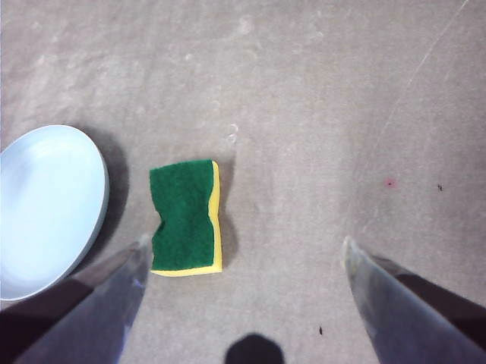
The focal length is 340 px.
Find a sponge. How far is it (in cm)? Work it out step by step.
Location: (184, 216)
Edges: (185, 160), (187, 275)
Size in the image = sqrt((187 - 185)**2 + (275 - 160)**2) = 115 px
Real size ~ 10.3 cm
Depth = focal length * real size / size in the image = 340 * 10.3 / 115 = 30.5 cm
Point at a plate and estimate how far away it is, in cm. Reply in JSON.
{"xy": [45, 213], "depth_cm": 39.5}
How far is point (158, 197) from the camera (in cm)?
32.3
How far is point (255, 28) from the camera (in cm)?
39.2
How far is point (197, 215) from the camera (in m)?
0.300
